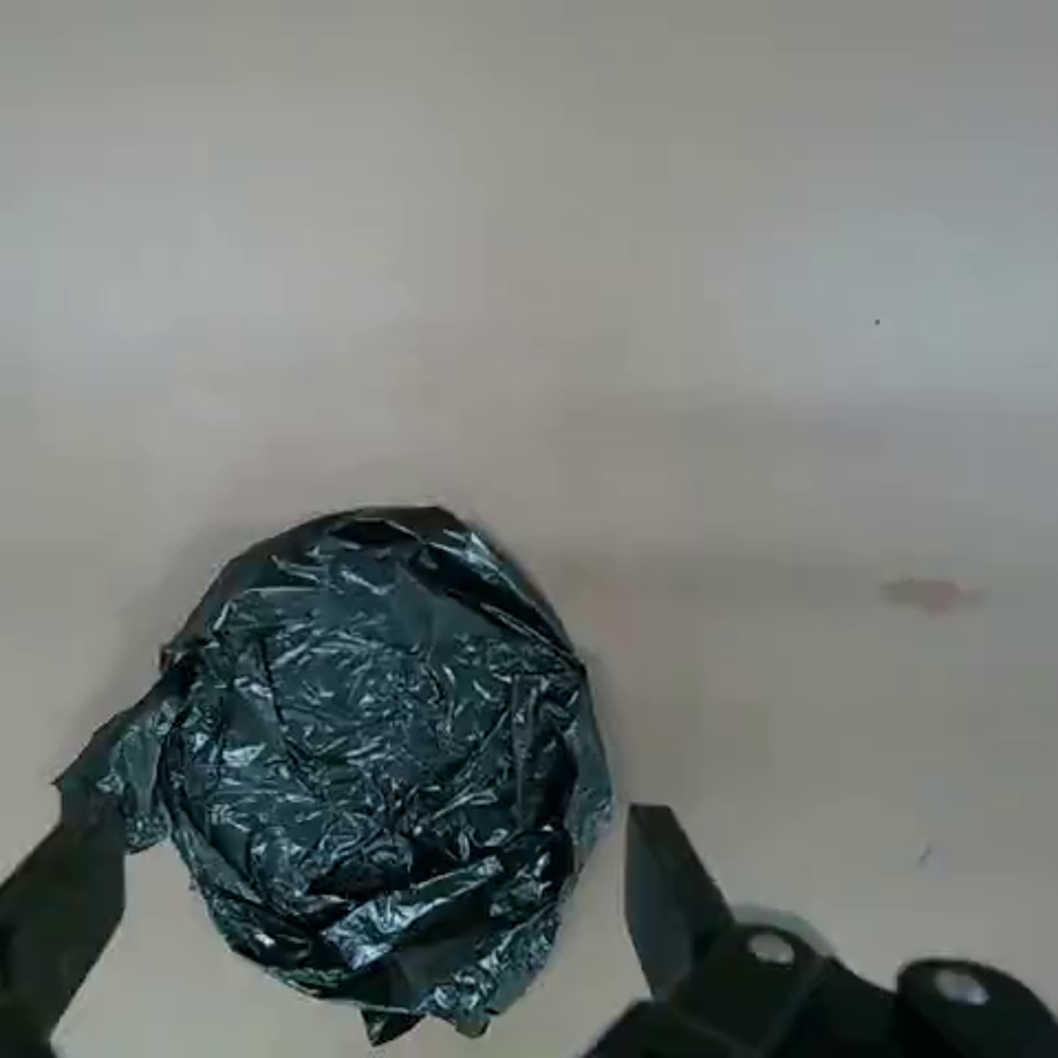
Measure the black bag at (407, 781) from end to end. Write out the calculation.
Real span ≈ 31.9 cm
Edges: (195, 613), (561, 903)
Span in the image = √((561 - 195)² + (903 - 613)²) = 467 px
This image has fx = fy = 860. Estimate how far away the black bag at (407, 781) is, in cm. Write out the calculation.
Distance from the camera = focal length · real span / span in the image = 860 · 31.9 / 467 = 58.7 cm
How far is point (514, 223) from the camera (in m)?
0.542
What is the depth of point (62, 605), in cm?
61.0
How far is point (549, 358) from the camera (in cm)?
56.0
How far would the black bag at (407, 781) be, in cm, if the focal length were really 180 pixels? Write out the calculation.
Distance from the camera = focal length · real span / span in the image = 180 · 31.9 / 467 = 12.3 cm
